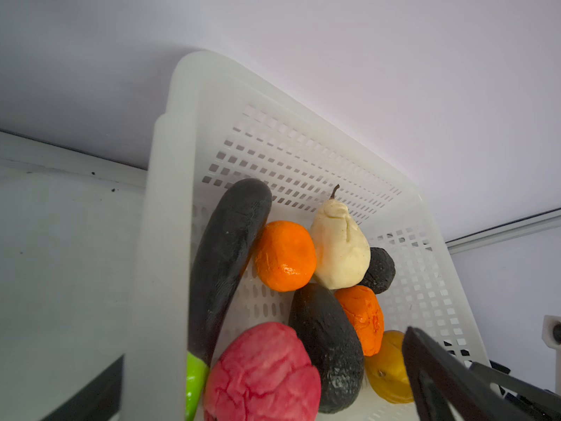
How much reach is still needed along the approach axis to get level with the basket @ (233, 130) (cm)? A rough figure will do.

12

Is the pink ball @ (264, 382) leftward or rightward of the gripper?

left

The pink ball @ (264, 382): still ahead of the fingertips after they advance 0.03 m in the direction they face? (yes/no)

No

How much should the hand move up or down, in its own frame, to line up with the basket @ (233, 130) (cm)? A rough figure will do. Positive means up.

6

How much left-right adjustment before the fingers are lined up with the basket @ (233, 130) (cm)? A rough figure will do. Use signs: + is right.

-4

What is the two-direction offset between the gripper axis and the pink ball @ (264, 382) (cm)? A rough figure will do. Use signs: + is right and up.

-1, -5

